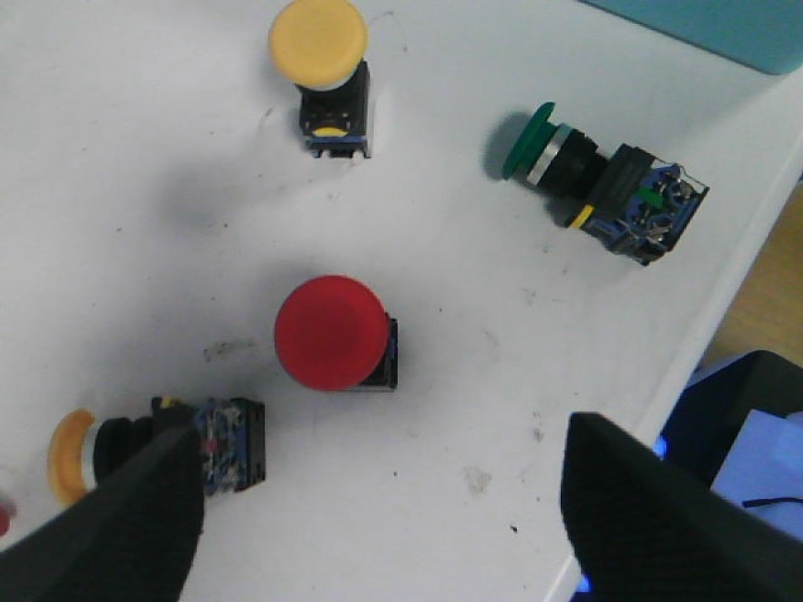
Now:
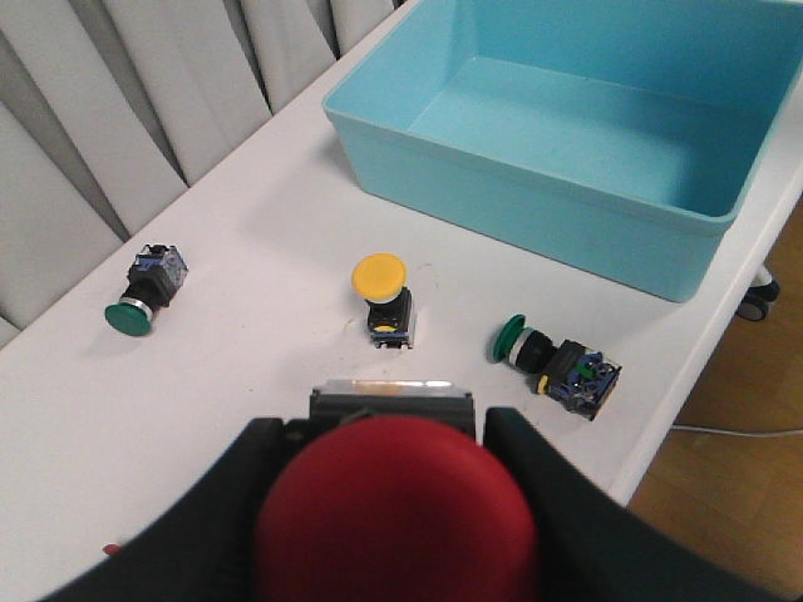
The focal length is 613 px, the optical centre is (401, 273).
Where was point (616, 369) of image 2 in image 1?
[700, 192]
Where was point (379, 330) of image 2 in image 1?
[320, 134]
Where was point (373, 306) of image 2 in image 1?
[309, 94]
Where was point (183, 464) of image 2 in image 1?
[31, 349]
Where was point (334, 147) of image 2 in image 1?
out of view
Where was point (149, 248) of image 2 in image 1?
out of view
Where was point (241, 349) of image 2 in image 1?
[94, 162]
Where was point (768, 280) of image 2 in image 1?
hidden
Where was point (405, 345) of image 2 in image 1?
[360, 153]
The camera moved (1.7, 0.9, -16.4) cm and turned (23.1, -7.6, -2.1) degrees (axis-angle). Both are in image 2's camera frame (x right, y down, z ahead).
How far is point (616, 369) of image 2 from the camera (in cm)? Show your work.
Same point in image 1: (700, 192)
Lens distortion: small
With the camera's turn undone = (700, 192) rotated by (-23.1, 7.6, 2.1) degrees = (820, 462)
Shift in x = 820 − 616 = 204 px
Pixels from centre = 820 − 401 = 419 px
Depth = (focal length × move right − pixels from centre × move ahead) / shift = (613 × 1.7 − 419 × (-16.4)) / 204 = (1042.1 − (-6871.6)) / 204 = 7913.7 / 204 = 38.8 cm
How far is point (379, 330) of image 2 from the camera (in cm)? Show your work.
Same point in image 1: (320, 134)
Lens distortion: small
With the camera's turn undone = (320, 134) rotated by (-23.1, 7.6, 2.1) degrees = (404, 384)
Shift in y = 384 − 330 = 54 px
Pixels from centre = 384 − 273 = 111 px
Depth = (focal length × move down − pixels from centre × move ahead) / shift = (613 × 0.9 − 111 × (-16.4)) / 54 = (551.7 − (-1820.4)) / 54 = 2372.1 / 54 = 43.9 cm
